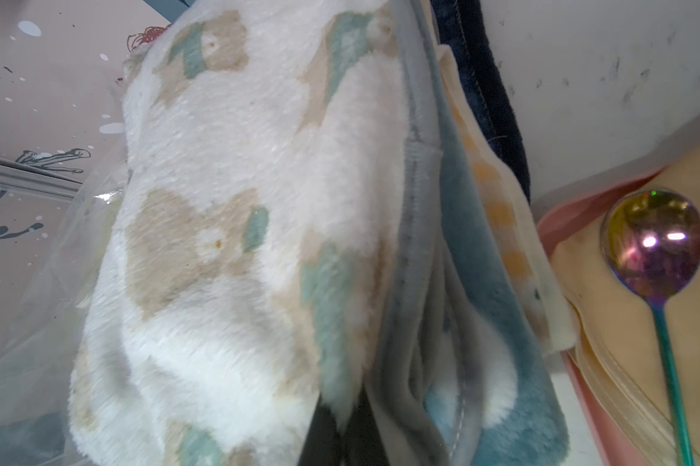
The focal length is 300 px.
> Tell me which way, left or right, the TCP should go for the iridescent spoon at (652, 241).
right
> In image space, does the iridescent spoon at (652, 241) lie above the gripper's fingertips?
yes
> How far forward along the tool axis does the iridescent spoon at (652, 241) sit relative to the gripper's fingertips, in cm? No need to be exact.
7
